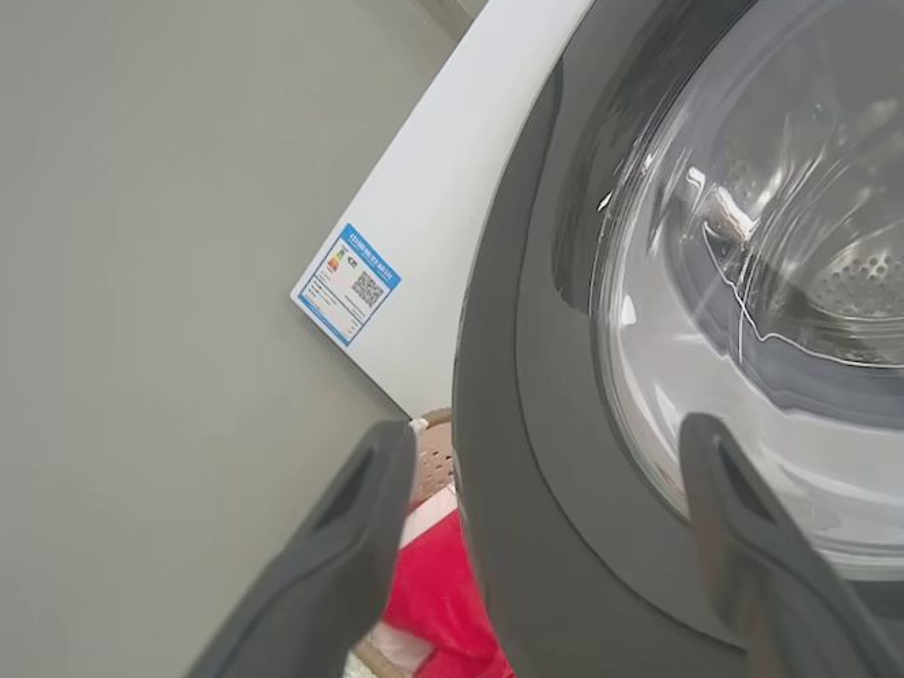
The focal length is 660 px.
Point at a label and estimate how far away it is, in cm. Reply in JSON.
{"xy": [347, 285], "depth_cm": 57.7}
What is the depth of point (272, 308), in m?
0.570
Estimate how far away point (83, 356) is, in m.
0.446
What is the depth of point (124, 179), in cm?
52.8
